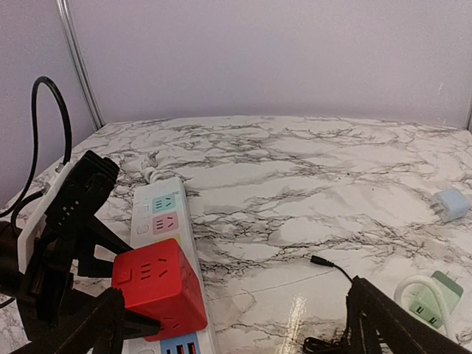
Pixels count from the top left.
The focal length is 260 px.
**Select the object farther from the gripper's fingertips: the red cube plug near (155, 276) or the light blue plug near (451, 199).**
the light blue plug

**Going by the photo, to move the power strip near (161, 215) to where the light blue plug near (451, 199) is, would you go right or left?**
right

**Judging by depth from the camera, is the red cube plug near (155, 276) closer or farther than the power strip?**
closer

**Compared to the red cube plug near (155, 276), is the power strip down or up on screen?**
up

